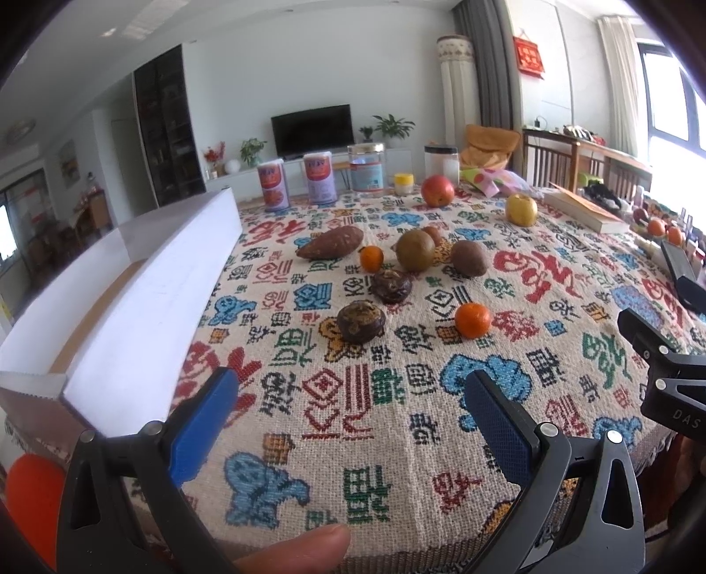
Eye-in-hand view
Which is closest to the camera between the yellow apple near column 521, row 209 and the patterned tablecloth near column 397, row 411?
The patterned tablecloth is nearer.

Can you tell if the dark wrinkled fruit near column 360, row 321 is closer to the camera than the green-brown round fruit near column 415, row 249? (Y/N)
Y

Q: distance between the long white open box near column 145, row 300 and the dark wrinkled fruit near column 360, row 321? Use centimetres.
The distance is about 18.8 centimetres.

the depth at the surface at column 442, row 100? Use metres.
I'd estimate 2.372 metres.

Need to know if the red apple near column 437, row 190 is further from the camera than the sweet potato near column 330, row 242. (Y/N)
Y

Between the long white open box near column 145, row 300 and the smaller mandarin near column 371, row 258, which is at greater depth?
the smaller mandarin

